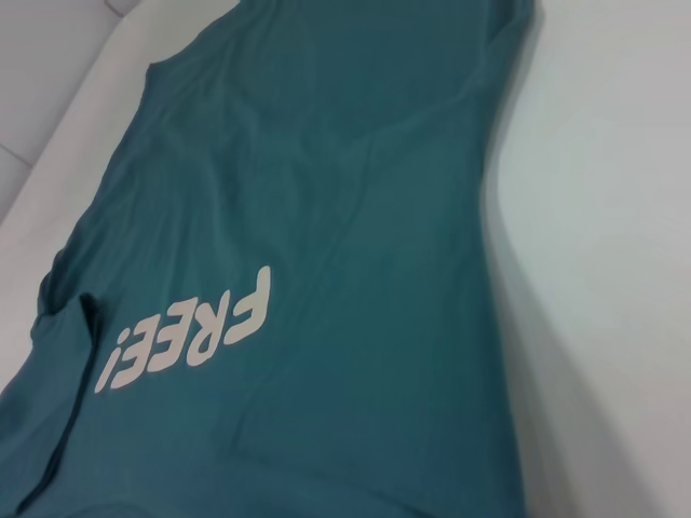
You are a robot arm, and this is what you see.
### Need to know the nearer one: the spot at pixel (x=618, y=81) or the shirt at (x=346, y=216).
spot at pixel (x=618, y=81)

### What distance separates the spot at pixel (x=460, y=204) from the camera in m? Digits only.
0.32

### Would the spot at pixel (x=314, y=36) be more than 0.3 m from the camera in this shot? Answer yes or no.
Yes

